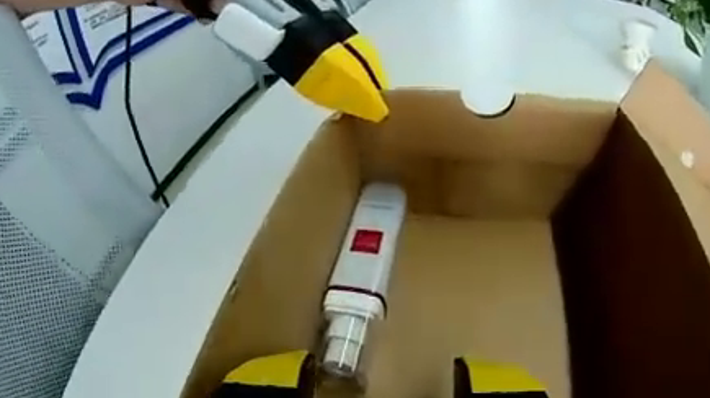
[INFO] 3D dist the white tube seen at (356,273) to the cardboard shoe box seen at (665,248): 13.9 centimetres
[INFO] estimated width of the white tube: 2.8 centimetres
